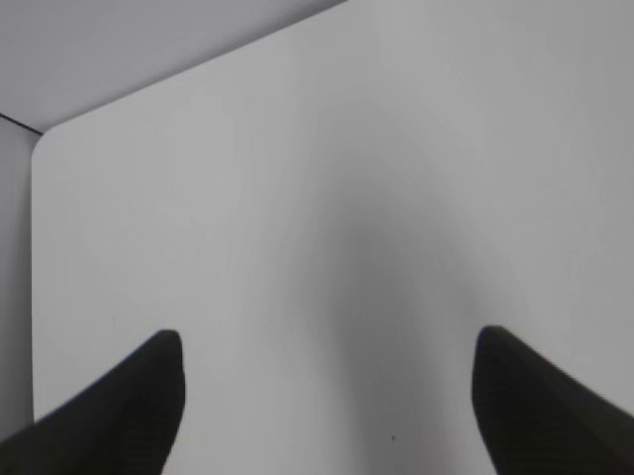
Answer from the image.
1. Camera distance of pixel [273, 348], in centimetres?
It's 31.2 cm away.
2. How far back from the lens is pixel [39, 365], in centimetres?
About 37.2 cm.
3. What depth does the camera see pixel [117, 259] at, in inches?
The depth is 14.6 in.
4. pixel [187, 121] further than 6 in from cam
yes
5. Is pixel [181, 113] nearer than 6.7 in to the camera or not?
no
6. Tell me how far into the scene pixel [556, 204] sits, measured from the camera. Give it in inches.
Maybe 10.8 in.
